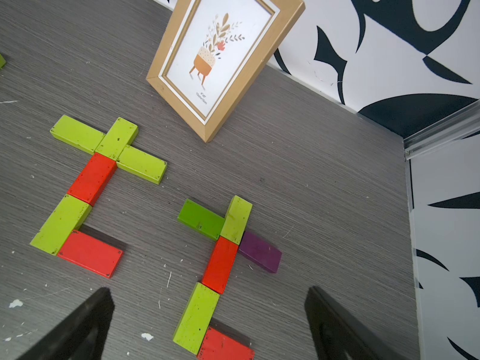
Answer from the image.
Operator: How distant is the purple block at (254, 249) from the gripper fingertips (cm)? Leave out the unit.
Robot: 18.6
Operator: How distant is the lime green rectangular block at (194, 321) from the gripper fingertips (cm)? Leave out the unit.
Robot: 16.1
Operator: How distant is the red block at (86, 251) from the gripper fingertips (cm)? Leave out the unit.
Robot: 19.2
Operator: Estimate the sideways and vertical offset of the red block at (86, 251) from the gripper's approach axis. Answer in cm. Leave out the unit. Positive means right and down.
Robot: (-14.2, 7.7)
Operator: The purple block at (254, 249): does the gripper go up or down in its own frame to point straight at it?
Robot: down
